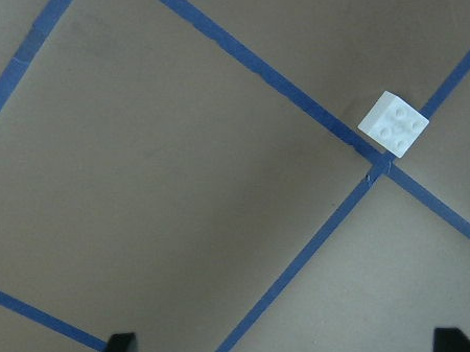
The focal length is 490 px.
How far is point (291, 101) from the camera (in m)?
0.329
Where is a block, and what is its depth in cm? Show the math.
Position in the image: (392, 123)
Endpoints: (372, 108), (415, 140)
Apparent span = √((415 − 372)² + (140 − 108)²) = 54 px
Physical span ≈ 3.6 cm
Distance from the camera = focal length × physical span / apparent span = 490 × 3.6 / 54 = 32.7 cm
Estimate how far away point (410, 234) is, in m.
0.379
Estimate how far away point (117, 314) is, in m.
0.364
